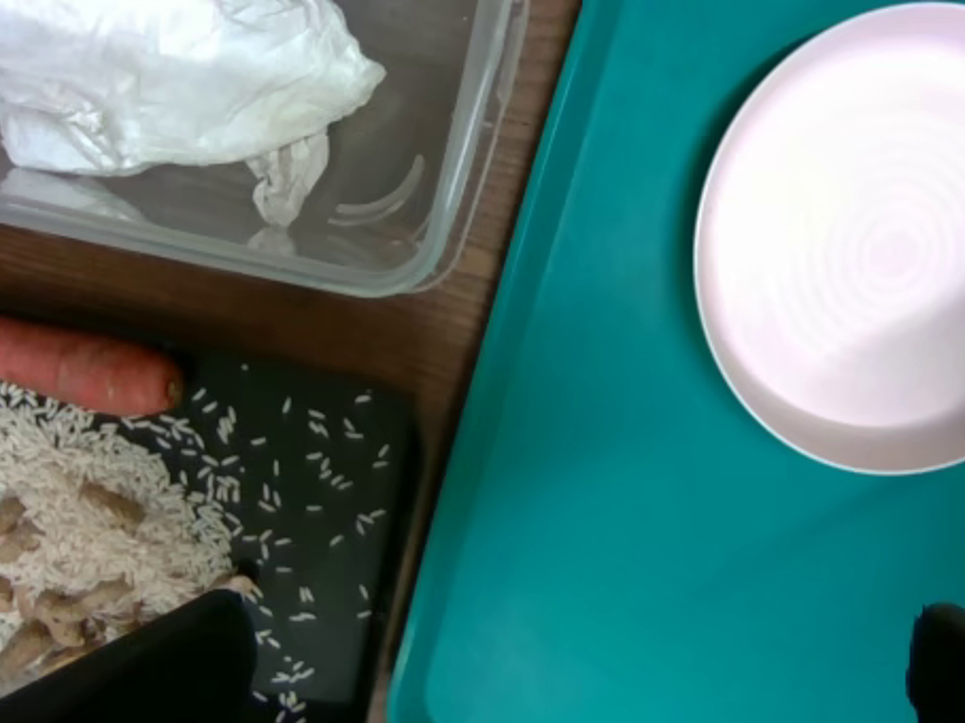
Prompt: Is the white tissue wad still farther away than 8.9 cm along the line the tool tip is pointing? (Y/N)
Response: Y

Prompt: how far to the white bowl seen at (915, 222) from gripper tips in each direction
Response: Roughly 14.1 cm to the right, 0.6 cm up and 22.3 cm forward.

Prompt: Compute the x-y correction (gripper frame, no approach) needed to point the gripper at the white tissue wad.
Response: Needs 14.6 cm to the left and 6.2 cm up to point at the white tissue wad.

